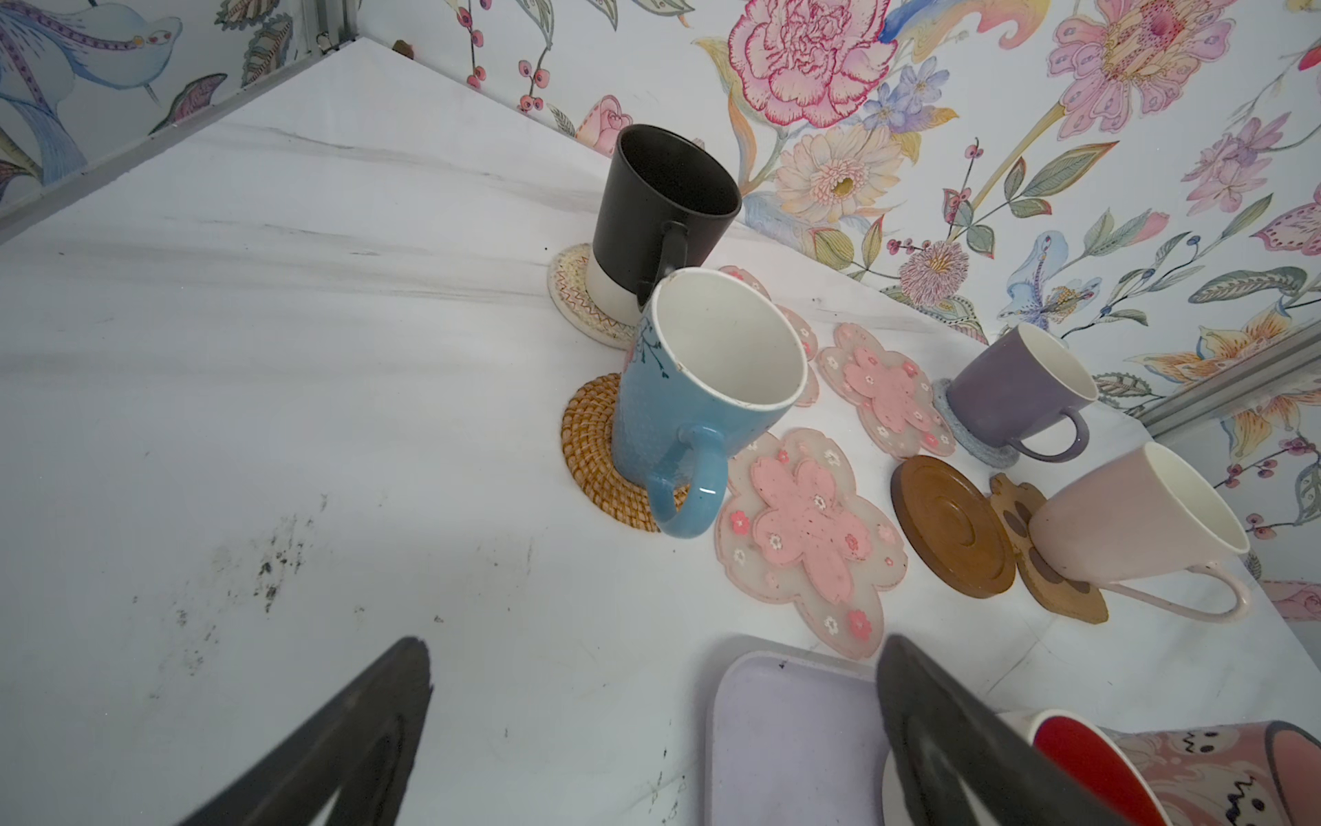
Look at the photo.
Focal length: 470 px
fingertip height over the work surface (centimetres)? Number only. 13.6
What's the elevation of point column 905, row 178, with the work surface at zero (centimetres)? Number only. 10.2
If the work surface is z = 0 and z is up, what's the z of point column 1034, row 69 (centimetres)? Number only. 22.9
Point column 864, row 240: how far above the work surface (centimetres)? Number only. 2.6
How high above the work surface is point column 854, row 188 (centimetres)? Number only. 6.8
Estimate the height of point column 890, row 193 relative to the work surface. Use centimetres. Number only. 8.1
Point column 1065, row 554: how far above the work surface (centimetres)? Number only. 2.4
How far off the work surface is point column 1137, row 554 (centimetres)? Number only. 6.6
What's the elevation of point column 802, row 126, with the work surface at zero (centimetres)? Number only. 9.6
